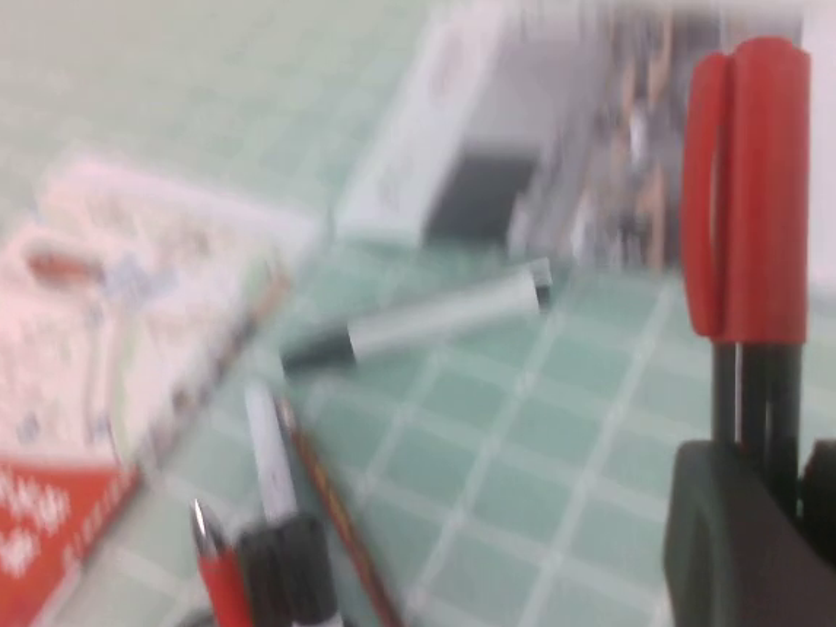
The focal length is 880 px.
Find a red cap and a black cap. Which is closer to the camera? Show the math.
Red cap: at (746, 152), depth ≈ 11.6 cm
Black cap: at (308, 576), depth ≈ 26.5 cm
Compare the depths: 11.6 < 26.5
Answer: red cap
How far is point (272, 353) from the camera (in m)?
0.478
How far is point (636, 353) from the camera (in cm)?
43.9
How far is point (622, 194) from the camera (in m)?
0.485
